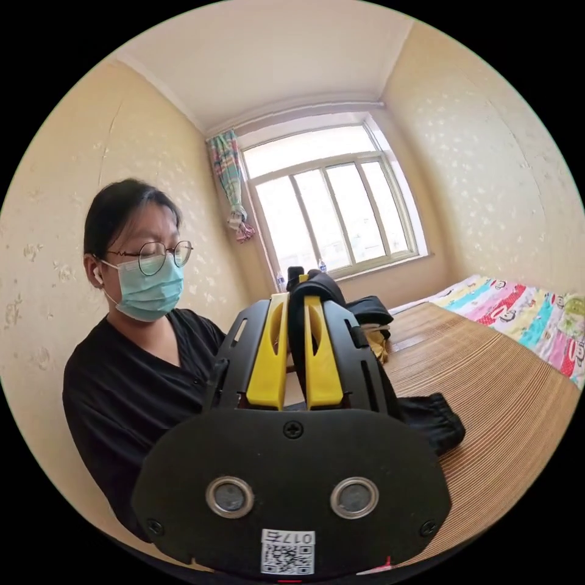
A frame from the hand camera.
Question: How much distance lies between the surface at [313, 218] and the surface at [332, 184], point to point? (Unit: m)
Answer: 0.51 m

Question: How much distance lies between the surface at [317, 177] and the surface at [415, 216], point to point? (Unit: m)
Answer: 1.27 m

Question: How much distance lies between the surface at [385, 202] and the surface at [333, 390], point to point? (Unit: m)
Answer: 2.42 m

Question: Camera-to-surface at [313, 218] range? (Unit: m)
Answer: 1.89 m

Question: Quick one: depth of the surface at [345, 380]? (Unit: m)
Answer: 0.06 m

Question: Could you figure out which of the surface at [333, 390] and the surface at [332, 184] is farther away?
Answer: the surface at [332, 184]

